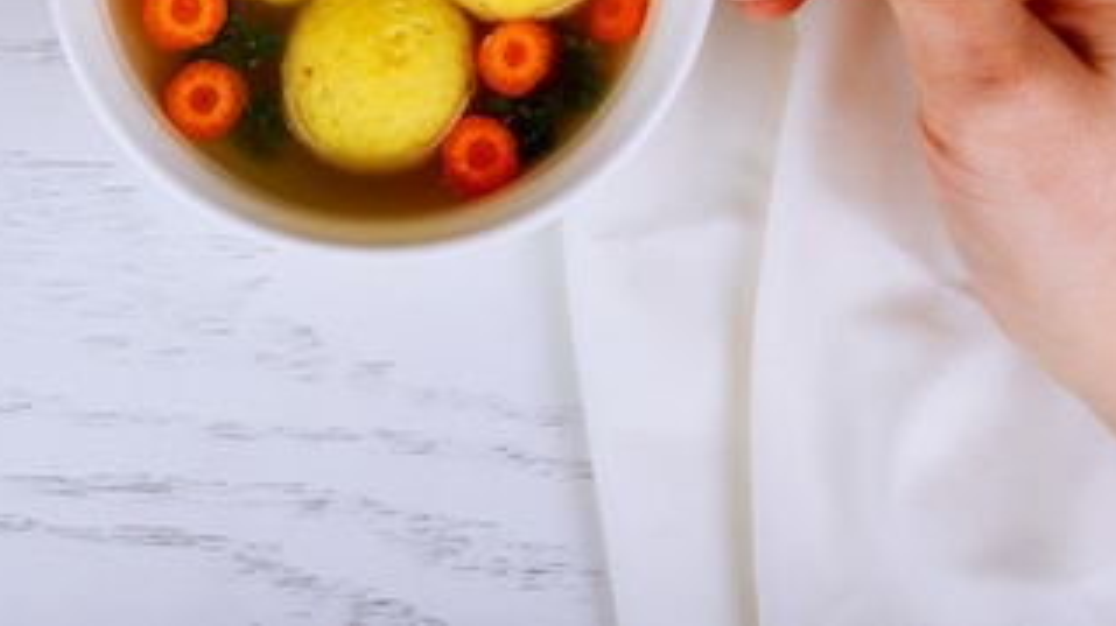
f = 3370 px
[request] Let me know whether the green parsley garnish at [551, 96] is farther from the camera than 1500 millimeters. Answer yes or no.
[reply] No.
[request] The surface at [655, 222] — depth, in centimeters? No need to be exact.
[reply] Around 86 centimeters.
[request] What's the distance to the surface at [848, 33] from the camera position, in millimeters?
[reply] Around 841 millimeters.
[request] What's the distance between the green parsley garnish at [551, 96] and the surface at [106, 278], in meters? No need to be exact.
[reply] Around 0.13 meters.
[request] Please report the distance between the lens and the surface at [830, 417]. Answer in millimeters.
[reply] Around 842 millimeters.
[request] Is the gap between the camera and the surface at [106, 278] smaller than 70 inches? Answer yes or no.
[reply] Yes.
